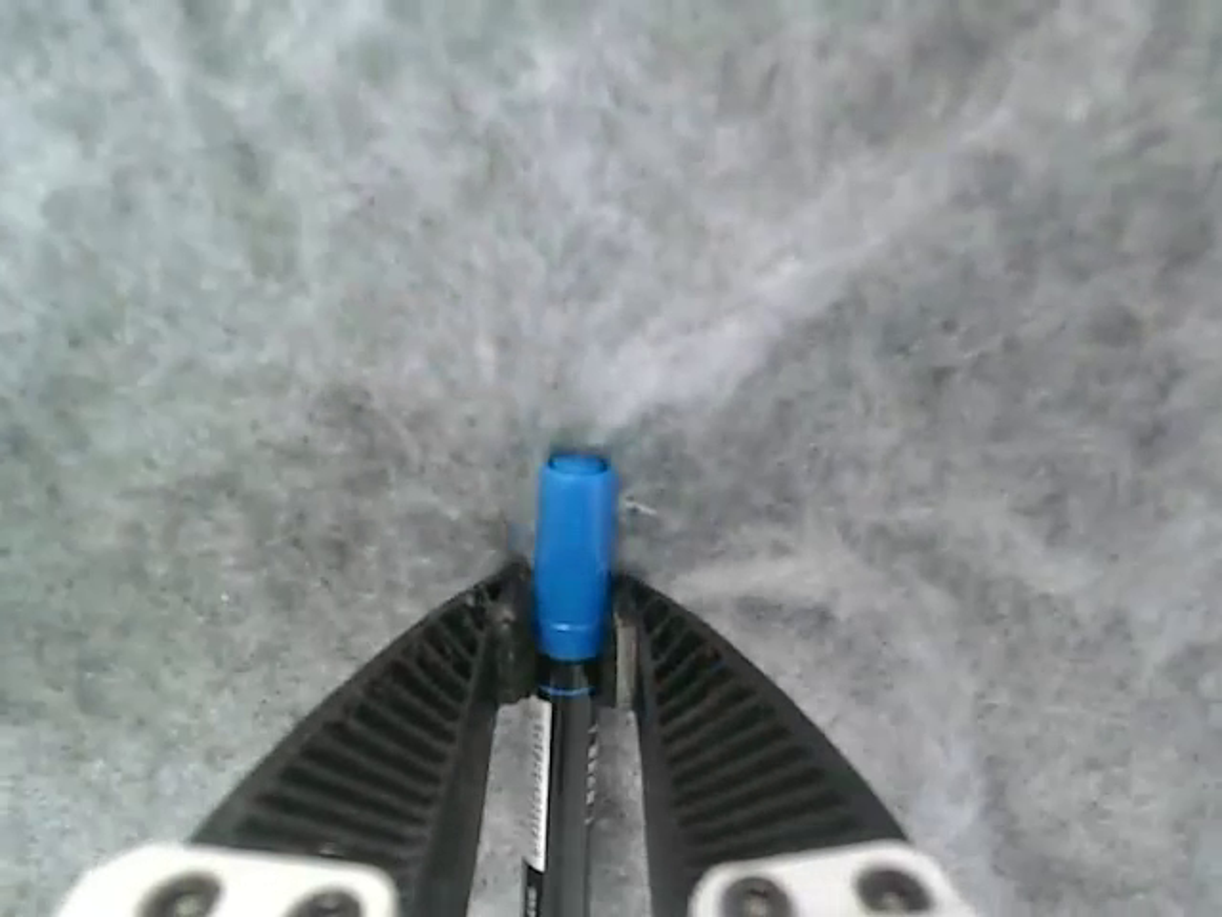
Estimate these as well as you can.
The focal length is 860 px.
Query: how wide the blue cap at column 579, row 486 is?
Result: Probably around 1.2 centimetres.
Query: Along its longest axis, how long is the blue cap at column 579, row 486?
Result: I'd guess 2.9 centimetres.
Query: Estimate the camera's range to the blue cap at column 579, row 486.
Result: Roughly 12.1 centimetres from the viewpoint.
